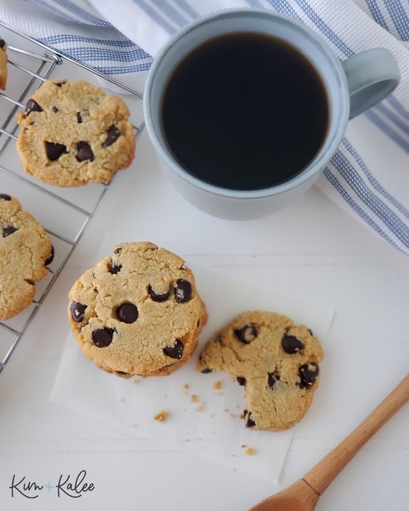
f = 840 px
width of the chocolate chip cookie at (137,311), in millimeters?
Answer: roughly 68 mm
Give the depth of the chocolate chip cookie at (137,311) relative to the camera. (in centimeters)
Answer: Maybe 42.0 cm.
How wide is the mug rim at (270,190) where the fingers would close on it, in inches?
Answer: 3.5 in wide.
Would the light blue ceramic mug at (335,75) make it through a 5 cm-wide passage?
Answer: No
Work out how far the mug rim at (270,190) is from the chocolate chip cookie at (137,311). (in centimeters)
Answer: About 10.3 cm apart.
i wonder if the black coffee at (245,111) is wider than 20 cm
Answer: No
